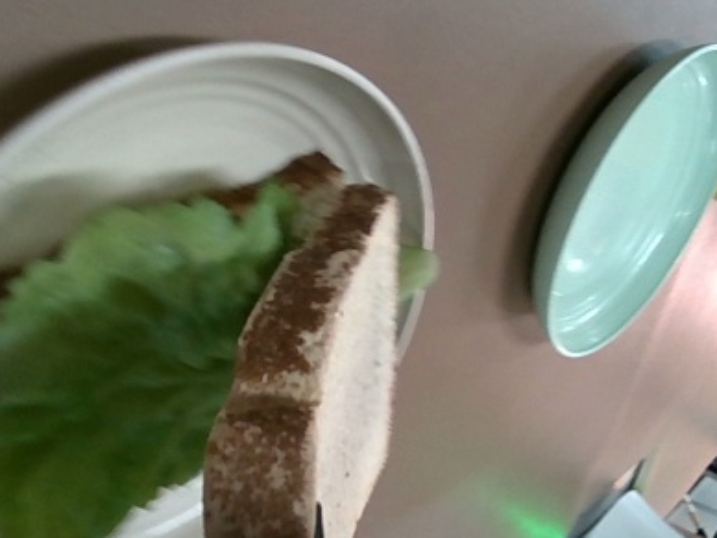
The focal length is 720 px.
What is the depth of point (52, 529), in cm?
19.5
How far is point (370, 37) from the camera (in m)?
0.25
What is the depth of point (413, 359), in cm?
37.2
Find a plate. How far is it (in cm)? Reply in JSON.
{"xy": [636, 189], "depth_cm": 45.9}
